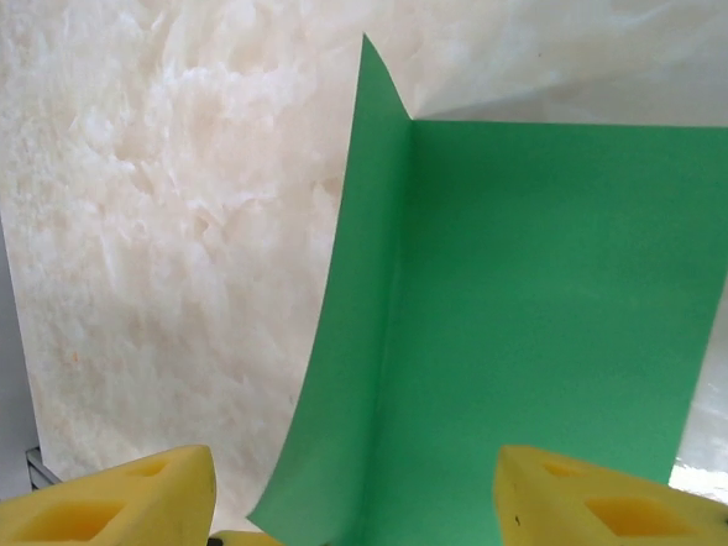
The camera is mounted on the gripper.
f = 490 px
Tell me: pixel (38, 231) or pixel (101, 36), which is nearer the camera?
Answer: Pixel (101, 36).
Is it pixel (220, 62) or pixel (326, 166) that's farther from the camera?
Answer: Pixel (220, 62).
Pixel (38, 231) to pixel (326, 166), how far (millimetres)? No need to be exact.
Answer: About 340 mm.
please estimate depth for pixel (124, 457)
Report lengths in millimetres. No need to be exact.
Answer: About 364 mm.
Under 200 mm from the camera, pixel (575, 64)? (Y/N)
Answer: Y.
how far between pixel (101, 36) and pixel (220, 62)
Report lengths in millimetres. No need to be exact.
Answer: About 122 mm.
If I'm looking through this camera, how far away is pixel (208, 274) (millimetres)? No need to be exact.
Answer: About 255 mm.
